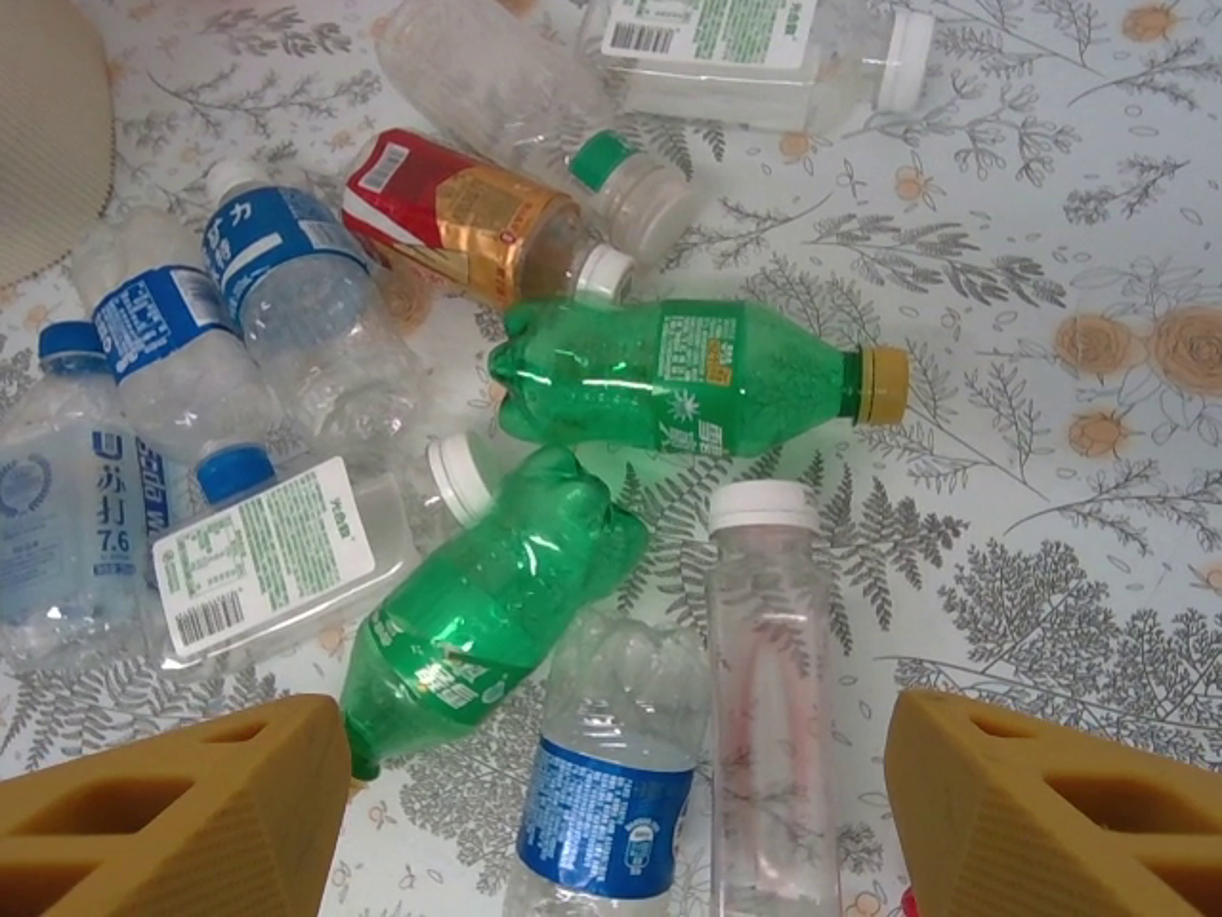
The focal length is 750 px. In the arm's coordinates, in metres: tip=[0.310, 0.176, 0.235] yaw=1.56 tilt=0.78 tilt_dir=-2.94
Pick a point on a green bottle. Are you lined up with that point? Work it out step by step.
Green bottle: at (487, 612)
Spot straight below the gripper: (715, 706)
Gap right in the picture ≈ -0.079 m
Gap up in the picture ≈ 0.032 m
Picture right, in the arm's axes = (cos(yaw), sin(yaw)) = (cos(1.56), sin(1.56)) = (0.011, 1.000)
Picture up, in the arm's axes = (-sin(yaw), cos(yaw)) = (-1.000, 0.011)
Move = gap right × picture right + gap up × picture up = -0.079 × (0.011, 1.000) + 0.032 × (-1.000, 0.011) = (-0.033, -0.079) m
Target = tip + move = (0.310, 0.176) + (-0.033, -0.079) = (0.277, 0.097) m
Length of the move = √((-0.033)² + (-0.079)²) = 0.086 m
Lined up (within 0.02 m)? 0.086 ≥ 0.02, so no
